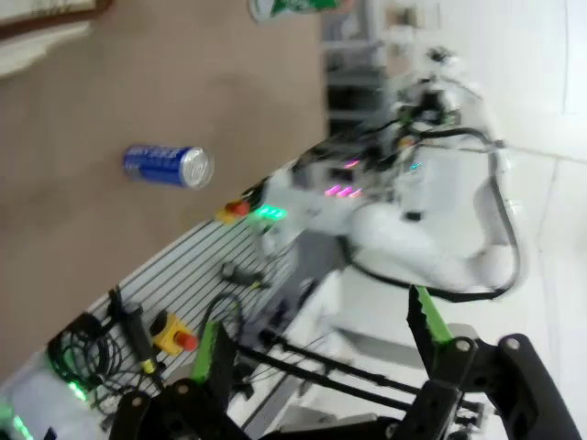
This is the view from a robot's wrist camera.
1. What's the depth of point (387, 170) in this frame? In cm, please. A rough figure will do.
277 centimeters.
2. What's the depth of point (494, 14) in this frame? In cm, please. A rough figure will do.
258 centimeters.
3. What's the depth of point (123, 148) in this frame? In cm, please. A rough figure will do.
42 centimeters.
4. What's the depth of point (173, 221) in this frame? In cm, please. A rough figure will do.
53 centimeters.
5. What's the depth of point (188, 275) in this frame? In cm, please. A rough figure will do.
78 centimeters.
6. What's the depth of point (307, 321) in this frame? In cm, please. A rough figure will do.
121 centimeters.
